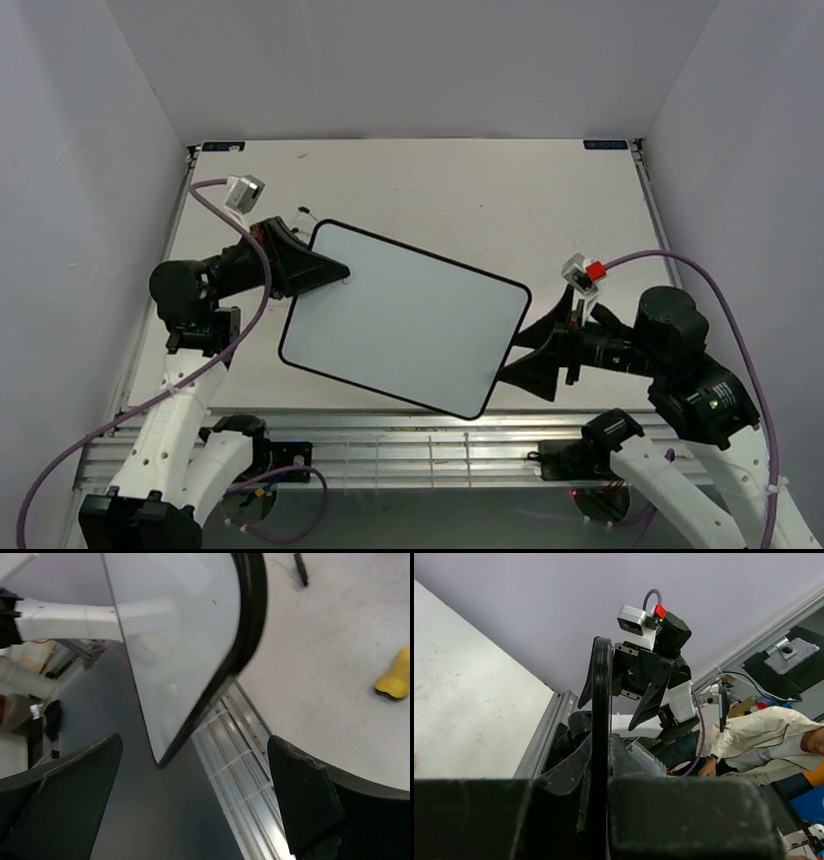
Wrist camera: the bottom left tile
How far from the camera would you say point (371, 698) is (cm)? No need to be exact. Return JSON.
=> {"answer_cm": 36}
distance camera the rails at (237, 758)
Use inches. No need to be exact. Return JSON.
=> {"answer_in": 17}
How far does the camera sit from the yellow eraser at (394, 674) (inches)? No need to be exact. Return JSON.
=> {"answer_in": 13}
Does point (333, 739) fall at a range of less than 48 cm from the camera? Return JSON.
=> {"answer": true}
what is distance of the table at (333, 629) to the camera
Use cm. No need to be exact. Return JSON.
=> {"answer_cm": 43}
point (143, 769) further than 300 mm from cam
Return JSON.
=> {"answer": true}
